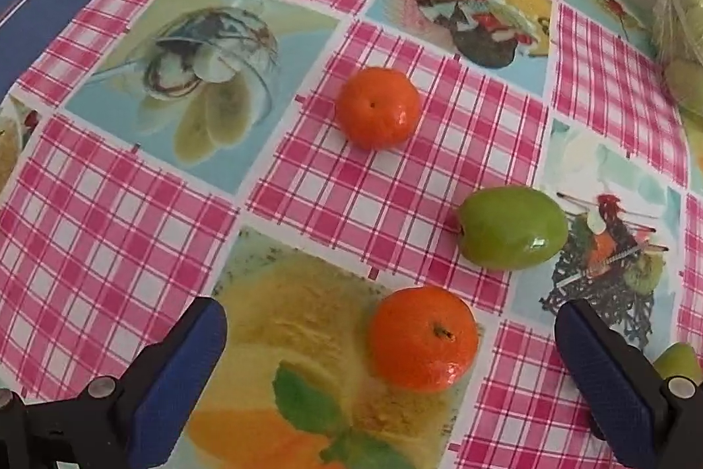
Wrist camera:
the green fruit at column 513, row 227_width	3.5 cm
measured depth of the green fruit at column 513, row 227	15.6 cm
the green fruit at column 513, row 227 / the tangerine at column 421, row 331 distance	5.7 cm
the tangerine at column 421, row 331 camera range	13.0 cm
